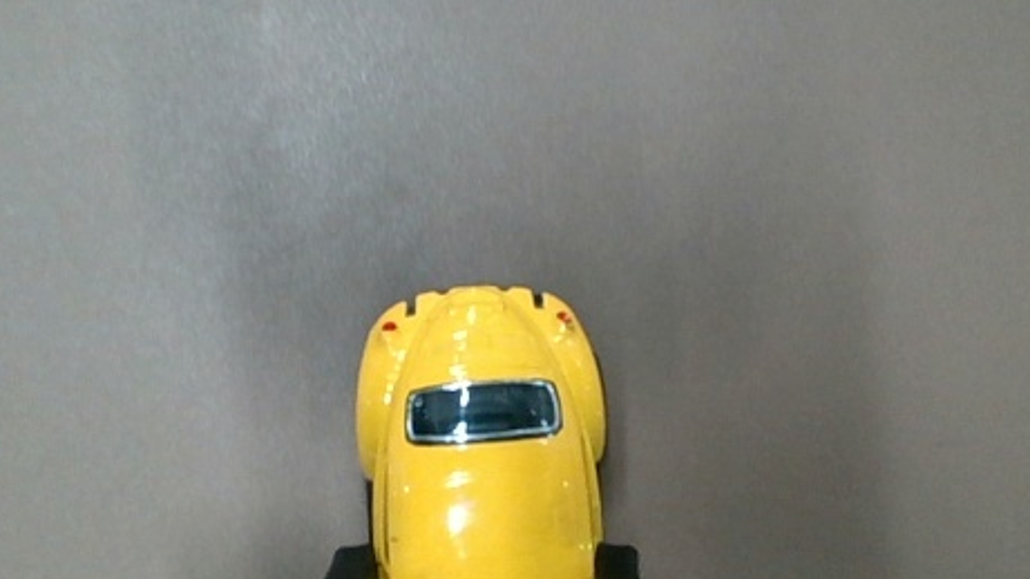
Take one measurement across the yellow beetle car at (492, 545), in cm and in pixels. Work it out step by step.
Physical size: about 3.6 cm
Opposite edges: (374, 545), (595, 545)
Size in the image = 595 - 374 = 221 px
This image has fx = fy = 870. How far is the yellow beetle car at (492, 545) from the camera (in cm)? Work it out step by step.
Depth = focal length * physical size / size in the image = 870 * 3.6 / 221 = 14.2 cm
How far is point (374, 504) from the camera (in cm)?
14.7
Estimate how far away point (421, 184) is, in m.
0.178
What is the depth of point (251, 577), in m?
0.175
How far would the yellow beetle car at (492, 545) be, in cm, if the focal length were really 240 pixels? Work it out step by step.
Depth = focal length * physical size / size in the image = 240 * 3.6 / 221 = 3.9 cm
